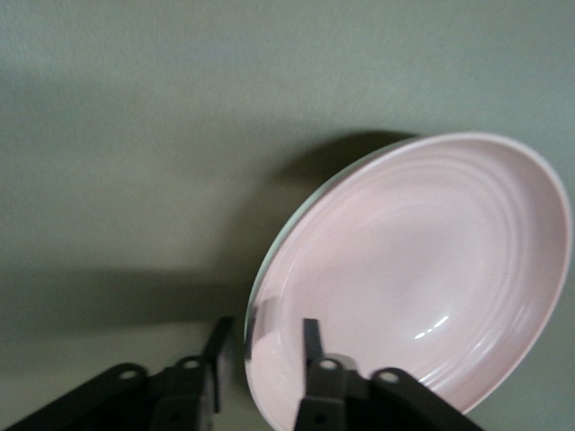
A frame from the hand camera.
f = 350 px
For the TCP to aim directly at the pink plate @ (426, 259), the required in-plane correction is 8 cm to the right and 4 cm up.
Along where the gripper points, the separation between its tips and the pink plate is 3 cm.
